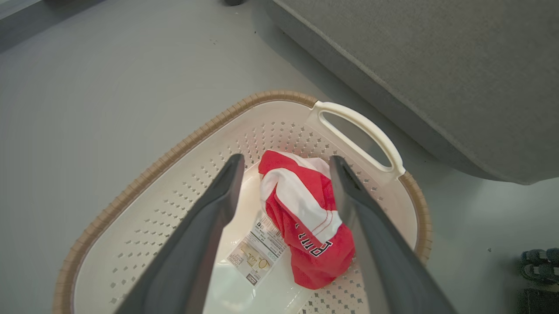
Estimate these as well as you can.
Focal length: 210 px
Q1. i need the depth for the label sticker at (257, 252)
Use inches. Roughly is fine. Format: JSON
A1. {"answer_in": 12}

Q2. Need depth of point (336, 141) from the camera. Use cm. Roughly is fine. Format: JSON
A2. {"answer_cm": 25}

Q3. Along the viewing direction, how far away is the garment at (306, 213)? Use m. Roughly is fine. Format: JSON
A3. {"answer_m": 0.23}

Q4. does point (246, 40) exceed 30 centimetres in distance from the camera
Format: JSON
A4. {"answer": true}

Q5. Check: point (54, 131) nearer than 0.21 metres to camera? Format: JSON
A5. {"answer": false}

